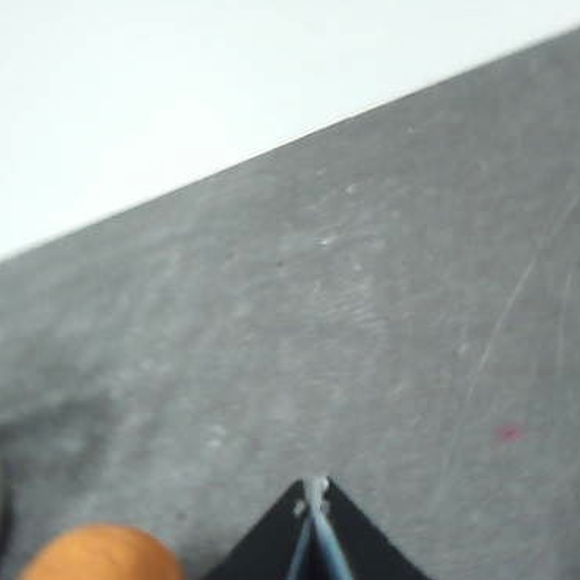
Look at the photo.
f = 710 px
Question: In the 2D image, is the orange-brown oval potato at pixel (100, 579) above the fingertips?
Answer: no

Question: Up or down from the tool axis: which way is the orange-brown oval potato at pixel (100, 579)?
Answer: down

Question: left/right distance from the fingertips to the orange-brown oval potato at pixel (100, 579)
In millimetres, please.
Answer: left 73 millimetres

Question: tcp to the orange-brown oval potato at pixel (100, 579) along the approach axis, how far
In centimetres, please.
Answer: 8.6 centimetres

